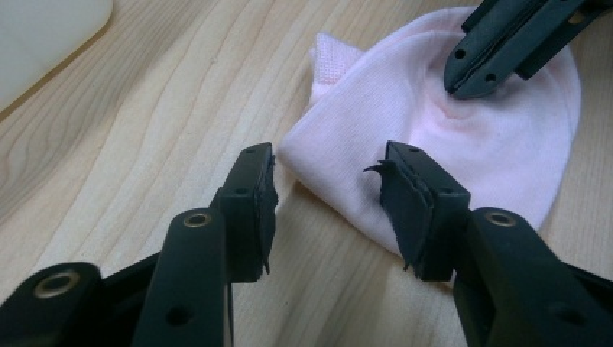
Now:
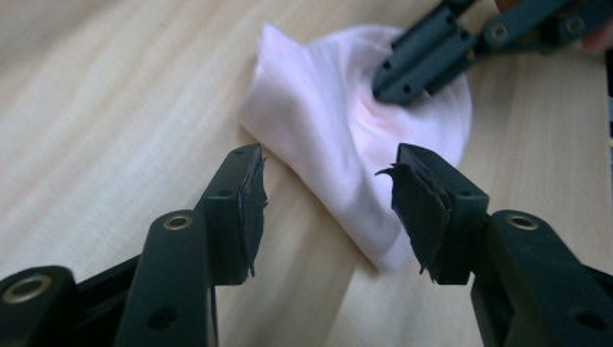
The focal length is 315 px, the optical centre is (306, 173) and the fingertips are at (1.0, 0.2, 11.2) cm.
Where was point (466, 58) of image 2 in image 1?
[570, 23]
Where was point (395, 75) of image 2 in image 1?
[473, 63]
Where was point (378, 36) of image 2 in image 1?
[444, 21]
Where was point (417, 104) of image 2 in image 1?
[504, 95]
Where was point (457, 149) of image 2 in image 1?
[561, 147]
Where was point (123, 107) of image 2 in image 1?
[184, 151]
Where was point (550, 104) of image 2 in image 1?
out of view
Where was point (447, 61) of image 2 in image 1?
[544, 32]
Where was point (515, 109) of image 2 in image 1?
out of view
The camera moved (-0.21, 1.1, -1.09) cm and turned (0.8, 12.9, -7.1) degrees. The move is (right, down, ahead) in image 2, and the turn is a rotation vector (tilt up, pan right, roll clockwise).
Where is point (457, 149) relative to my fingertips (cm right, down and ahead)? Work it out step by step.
In image 1: (561, 147)
Lens distortion: small
Corrected for the turn = (561, 147) rotated by (-0.8, -12.9, 7.1) degrees = (461, 178)
Disparity in y = 178 - 149 = 29 px
Pixels from centre = 178 - 173 = 5 px
Depth = (focal length × move down - pixels from centre × move ahead) / disparity = (315 × 1.1 - 5 × (-1.09)) / 29 = (346.5 - (-5.45)) / 29 = 351.95 / 29 = 12.1 cm
Right of the camera = (x - centre x) × depth / focal length = (457 - 306) × 12.1 / 315 = 5.8 cm
Down from the camera = (y - centre y) × depth / focal length = (149 - 173) × 12.1 / 315 = -0.9 cm
Offset = (right, down, depth) - fingertips = (5.8, -0.9, 12.1) - (1.0, 0.2, 11.2) = (4.8, -1.1, 0.9) cm
Would closing now pinch that exact spot? maybe
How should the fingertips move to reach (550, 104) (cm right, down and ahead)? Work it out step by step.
In image 1: out of view, so can't triangulate
Depth ≈ 18.5 cm
Right of the camera ≈ 14.5 cm
Down from the camera ≈ -4.1 cm
Offset = (right, down, depth) - fingertips = (14.5, -4.1, 18.5) - (1.0, 0.2, 11.2) = (13.5, -4.3, 7.3) cm
Would closing now pinch that exact spot? no
